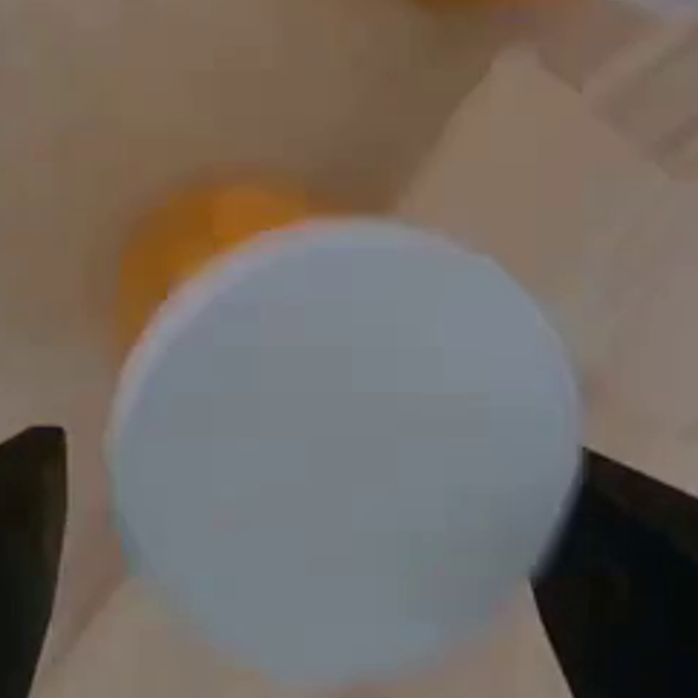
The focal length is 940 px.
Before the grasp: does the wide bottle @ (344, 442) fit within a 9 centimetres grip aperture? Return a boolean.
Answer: true
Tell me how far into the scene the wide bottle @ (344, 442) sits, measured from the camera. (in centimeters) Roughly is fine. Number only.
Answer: 8
